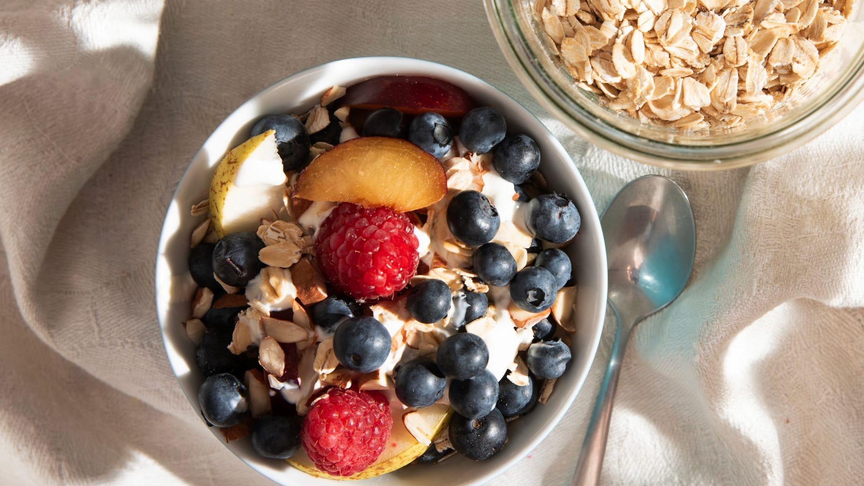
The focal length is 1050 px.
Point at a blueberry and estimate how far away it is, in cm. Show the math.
Pixel: (287, 139)
Edge pixels: (268, 115), (306, 164)
Span in pixels = √((306 − 268)² + (164 − 115)²) = 62 px
True span ≈ 1.6 cm
Depth = focal length × true span / span in pixels = 1050 × 1.6 / 62 = 27.1 cm
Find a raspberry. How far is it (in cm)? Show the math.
Pixel: (367, 250)
Edge pixels: (318, 231), (416, 269)
Span in pixels = √((416 − 318)² + (269 − 231)²) = 105 px
True span ≈ 2.5 cm
Depth = focal length × true span / span in pixels = 1050 × 2.5 / 105 = 25.0 cm
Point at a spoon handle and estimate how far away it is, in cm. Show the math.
Pixel: (602, 414)
Edge pixels: (583, 485), (619, 317)
Span in pixels = √((619 − 583)² + (485 − 317)²) = 172 px
True span ≈ 5.2 cm
Depth = focal length × true span / span in pixels = 1050 × 5.2 / 172 = 31.7 cm
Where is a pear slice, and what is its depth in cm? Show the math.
Pixel: (396, 443)
Edge pixels: (311, 474), (451, 414)
Span in pixels = √((451 − 311)² + (474 − 414)²) = 152 px
True span ≈ 3.9 cm
Depth = focal length × true span / span in pixels = 1050 × 3.9 / 152 = 26.9 cm
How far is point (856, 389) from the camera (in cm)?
30.9
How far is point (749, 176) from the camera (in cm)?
31.1
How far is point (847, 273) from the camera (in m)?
0.297
